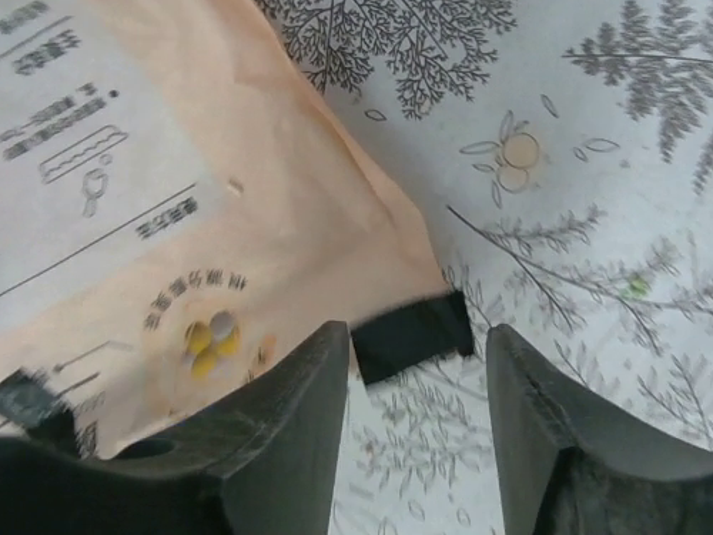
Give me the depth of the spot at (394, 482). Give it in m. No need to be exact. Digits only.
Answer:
0.20
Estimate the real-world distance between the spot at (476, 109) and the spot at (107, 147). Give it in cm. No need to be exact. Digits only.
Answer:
10
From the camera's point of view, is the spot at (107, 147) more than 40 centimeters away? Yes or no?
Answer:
no
